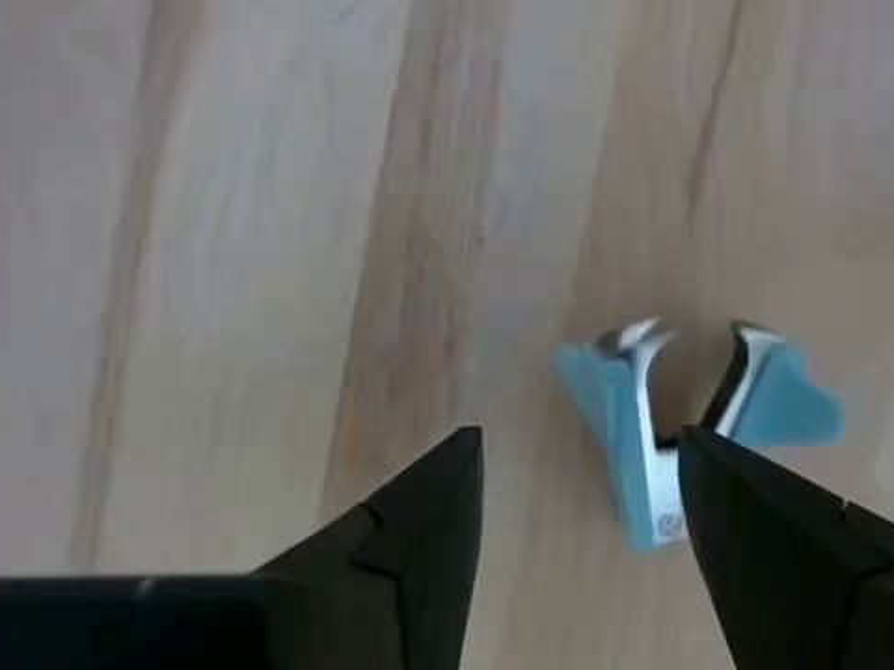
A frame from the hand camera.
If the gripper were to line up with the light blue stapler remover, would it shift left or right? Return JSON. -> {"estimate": "right"}
